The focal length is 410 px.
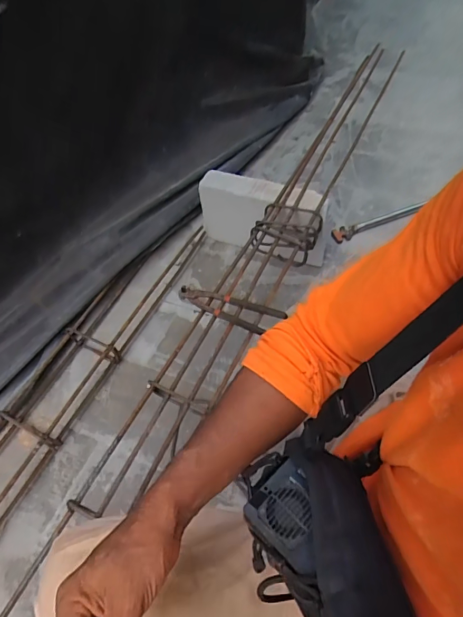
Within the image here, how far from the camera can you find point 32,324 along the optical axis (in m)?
0.989

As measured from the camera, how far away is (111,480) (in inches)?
34.16

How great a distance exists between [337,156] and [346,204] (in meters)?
0.246

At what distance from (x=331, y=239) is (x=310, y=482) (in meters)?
0.909

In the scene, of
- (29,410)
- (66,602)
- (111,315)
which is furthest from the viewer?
(111,315)

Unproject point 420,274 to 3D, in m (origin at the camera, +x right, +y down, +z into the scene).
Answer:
(0.150, -0.027, 0.324)

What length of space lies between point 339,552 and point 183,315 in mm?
806

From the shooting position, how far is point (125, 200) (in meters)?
1.284

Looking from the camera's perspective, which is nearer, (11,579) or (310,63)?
(11,579)

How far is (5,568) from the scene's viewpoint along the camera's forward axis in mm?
764

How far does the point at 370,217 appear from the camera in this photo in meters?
1.208

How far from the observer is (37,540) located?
0.797 metres

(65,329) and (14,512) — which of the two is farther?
(65,329)

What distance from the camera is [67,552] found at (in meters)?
0.483

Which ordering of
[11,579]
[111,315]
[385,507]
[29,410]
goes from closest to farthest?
[385,507] → [11,579] → [29,410] → [111,315]

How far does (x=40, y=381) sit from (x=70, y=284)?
0.252m

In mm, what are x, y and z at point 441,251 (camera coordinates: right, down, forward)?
(157, -42, 306)

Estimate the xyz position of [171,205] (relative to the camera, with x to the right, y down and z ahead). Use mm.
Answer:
(-176, -301, 1200)

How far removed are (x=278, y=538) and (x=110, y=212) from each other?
1149mm

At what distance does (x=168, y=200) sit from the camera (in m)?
1.196

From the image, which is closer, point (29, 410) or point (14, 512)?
point (14, 512)

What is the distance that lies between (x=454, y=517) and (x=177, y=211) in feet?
3.466

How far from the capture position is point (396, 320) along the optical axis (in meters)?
0.346
